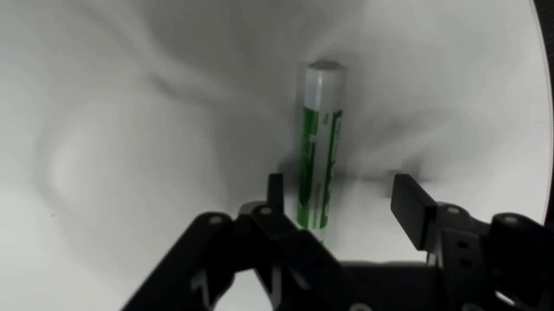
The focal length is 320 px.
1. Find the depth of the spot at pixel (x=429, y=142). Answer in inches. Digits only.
6.4
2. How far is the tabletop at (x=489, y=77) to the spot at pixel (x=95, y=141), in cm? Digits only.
19.0
